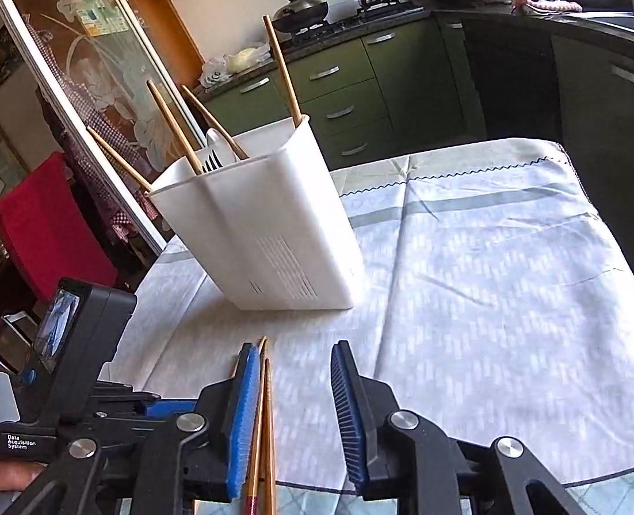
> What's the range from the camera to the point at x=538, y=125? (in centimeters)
Roughly 97.8 cm.
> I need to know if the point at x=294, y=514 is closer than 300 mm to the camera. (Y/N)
Y.
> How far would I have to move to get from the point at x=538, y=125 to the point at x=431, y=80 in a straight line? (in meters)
Roughly 0.756 m.
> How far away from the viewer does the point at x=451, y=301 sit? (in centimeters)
Roughly 27.1 cm.
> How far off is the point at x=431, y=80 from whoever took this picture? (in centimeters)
Roughly 156.9 cm.
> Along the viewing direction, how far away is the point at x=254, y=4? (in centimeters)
Roughly 171.6 cm.
